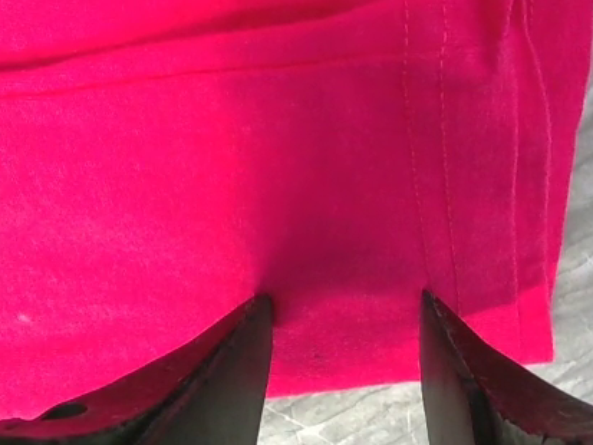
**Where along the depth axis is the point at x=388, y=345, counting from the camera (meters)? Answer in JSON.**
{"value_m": 0.161}

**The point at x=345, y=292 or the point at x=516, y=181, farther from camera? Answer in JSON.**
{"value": "point at x=345, y=292"}

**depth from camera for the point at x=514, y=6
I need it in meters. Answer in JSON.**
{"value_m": 0.111}

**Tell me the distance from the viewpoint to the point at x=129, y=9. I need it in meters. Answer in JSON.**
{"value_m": 0.118}

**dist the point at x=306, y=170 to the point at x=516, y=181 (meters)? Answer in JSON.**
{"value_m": 0.050}

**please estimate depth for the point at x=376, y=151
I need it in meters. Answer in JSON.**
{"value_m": 0.130}

